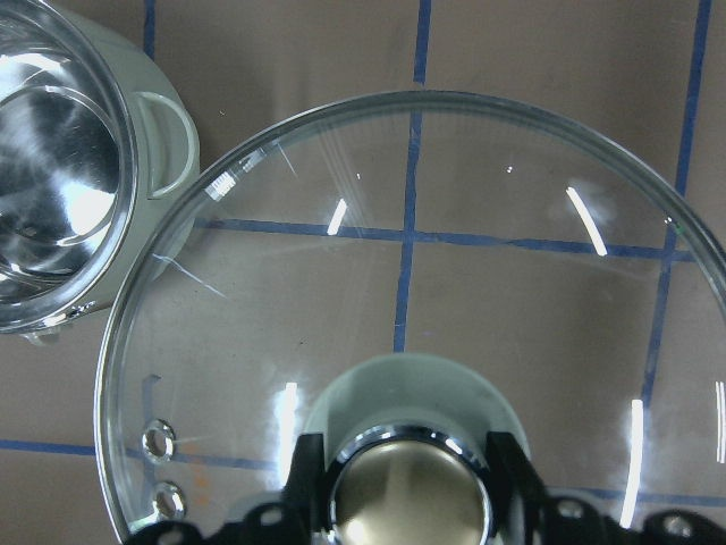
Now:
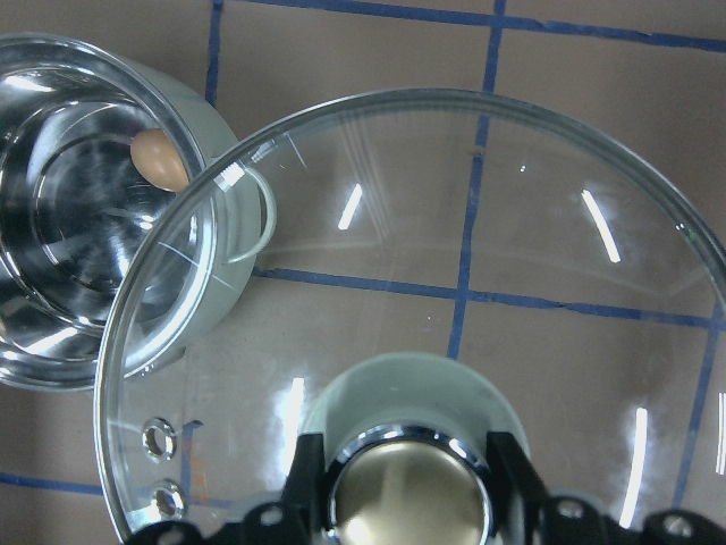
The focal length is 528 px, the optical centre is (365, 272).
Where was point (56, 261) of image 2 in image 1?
[1, 214]
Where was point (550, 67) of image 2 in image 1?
[484, 0]
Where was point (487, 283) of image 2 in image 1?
[432, 222]
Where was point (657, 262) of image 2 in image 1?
[602, 193]
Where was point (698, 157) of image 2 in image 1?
[638, 84]
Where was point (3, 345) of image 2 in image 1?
out of view
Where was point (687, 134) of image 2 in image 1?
[626, 61]
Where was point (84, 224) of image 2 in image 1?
[28, 177]
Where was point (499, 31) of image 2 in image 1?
out of view
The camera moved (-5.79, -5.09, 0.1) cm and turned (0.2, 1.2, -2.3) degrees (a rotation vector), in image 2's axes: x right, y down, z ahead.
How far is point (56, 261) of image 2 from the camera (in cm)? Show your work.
Same point in image 1: (1, 214)
Lens distortion: small
With the camera's turn undone = (1, 214) rotated by (-0.2, -1.2, 2.3) degrees = (-13, 200)
Disparity in x = -13 − 56 = -69 px
Pixels from centre = -13 − 365 = -378 px
Depth = (focal length × move right − pixels from centre × move ahead) / disparity = (528 × (-5.79) − (-378) × 0.1) / (-69) = (-3057.12 − (-37.8)) / (-69) = -3019.32 / (-69) = 43.8 cm
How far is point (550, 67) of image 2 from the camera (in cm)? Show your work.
Same point in image 1: (484, 0)
Lens distortion: small
With the camera's turn undone = (484, 0) rotated by (-0.2, -1.2, 2.3) degrees = (483, 8)
Disparity in x = 483 − 550 = -67 px
Pixels from centre = 483 − 365 = 118 px
Depth = (focal length × move right − pixels from centre × move ahead) / disparity = (528 × (-5.79) − 118 × 0.1) / (-67) = (-3057.12 − 11.8) / (-67) = -3068.92 / (-67) = 45.8 cm
